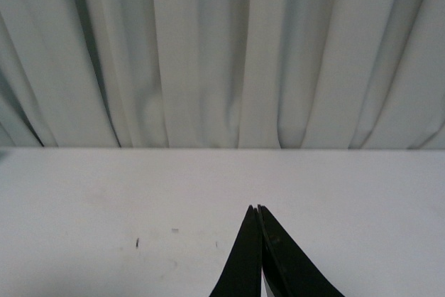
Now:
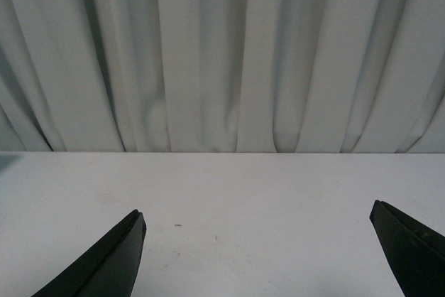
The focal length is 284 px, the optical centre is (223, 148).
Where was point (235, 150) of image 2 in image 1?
[236, 146]
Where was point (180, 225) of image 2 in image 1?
[178, 230]
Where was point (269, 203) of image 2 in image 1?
[273, 205]
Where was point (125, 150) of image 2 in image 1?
[120, 146]
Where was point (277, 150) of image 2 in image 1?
[281, 146]
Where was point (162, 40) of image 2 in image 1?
[157, 27]
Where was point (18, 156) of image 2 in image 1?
[6, 152]
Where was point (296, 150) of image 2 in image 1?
[302, 146]
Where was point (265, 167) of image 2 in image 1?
[269, 165]
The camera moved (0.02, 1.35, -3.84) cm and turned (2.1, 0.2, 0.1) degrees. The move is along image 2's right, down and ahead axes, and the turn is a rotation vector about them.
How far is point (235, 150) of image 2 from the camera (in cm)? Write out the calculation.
Match in image 1: (236, 146)
Lens distortion: small
With the camera's turn undone = (236, 146) rotated by (-2.1, -0.2, -0.1) degrees = (235, 156)
Shift in y = 156 - 150 = 6 px, too small to triangulate
Depth ≈ 62.4 cm
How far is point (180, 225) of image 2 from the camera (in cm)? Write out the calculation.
Match in image 1: (178, 230)
Lens distortion: small
With the camera's turn undone = (178, 230) rotated by (-2.1, -0.2, -0.1) degrees = (177, 242)
Shift in y = 242 - 225 = 17 px
Pixels from centre = 242 - 148 = 94 px
Depth = (focal length × move down - pixels from centre × move ahead) / shift = (284 × 1.35 - 94 × (-3.84)) / 17 = (383.4 - (-360.96)) / 17 = 744.36 / 17 = 43.8 cm
